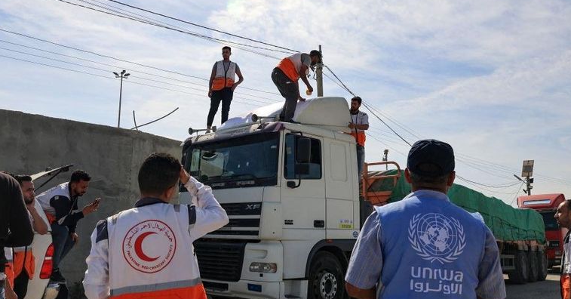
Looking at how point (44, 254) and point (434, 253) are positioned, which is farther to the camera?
point (44, 254)

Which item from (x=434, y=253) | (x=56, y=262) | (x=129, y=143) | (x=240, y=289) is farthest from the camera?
(x=129, y=143)

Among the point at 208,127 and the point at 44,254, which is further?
the point at 208,127

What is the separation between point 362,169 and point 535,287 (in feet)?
28.6

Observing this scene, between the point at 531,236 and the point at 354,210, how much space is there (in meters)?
10.3

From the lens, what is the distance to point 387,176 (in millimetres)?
9856

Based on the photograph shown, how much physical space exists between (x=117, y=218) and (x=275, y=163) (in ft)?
16.3

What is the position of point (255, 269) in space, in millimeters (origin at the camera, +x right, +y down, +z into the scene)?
(-391, 1548, 7251)

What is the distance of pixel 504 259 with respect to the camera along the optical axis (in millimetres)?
14216

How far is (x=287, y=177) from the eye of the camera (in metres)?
7.52

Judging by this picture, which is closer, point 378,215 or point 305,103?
point 378,215

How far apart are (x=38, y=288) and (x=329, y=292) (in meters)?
3.98

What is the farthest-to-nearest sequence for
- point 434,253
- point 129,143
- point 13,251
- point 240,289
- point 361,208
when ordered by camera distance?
point 129,143 > point 361,208 > point 240,289 > point 13,251 > point 434,253

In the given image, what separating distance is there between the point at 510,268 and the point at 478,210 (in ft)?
10.3

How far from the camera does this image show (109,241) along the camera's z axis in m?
2.52

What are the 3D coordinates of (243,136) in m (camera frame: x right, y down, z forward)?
(-0.60, -0.19, 7.92)

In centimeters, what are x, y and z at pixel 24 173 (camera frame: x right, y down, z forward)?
(-418, 38, 892)

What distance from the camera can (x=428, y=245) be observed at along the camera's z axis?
223 centimetres

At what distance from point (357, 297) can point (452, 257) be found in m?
0.44

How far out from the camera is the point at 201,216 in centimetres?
272

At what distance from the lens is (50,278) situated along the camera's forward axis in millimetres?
5747

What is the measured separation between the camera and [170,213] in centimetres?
258

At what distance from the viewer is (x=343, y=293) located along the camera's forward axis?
827cm
